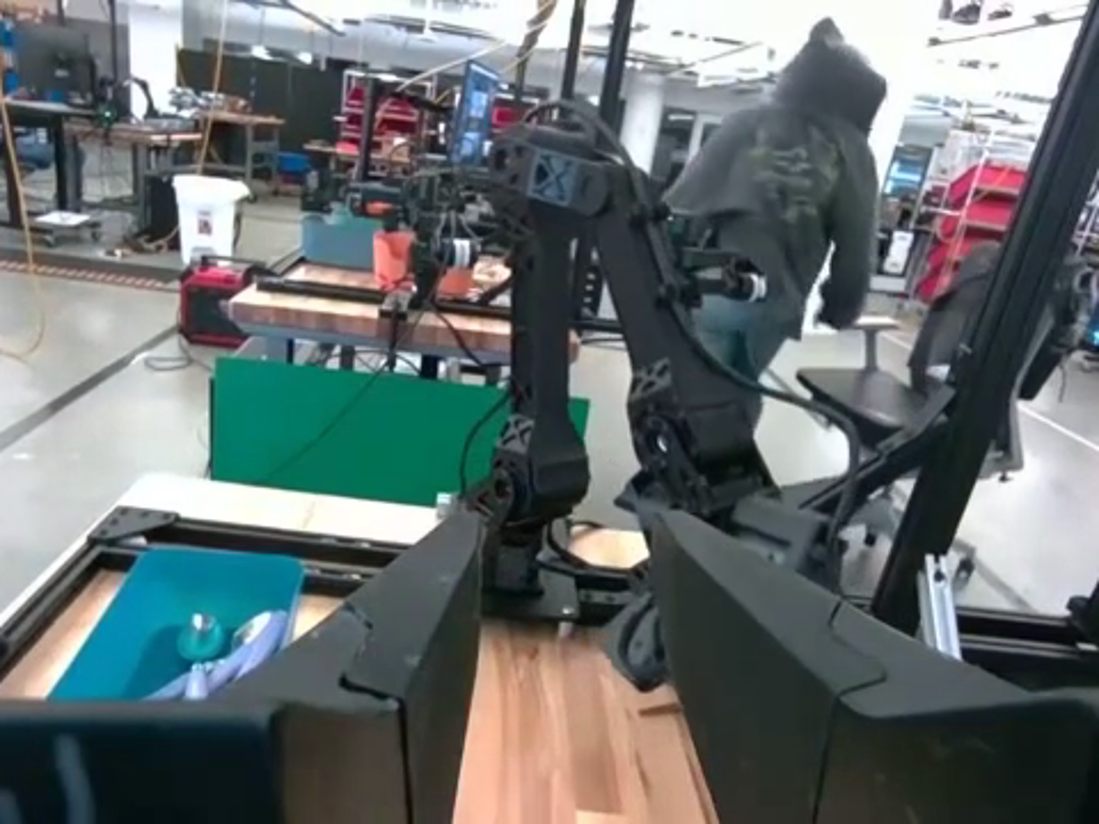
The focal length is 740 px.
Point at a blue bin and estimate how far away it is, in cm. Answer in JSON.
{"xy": [184, 582], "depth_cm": 60.3}
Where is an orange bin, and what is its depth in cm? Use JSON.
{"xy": [392, 241], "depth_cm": 194.5}
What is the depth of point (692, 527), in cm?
9.8
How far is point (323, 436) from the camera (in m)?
1.695
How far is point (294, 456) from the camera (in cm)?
171.9
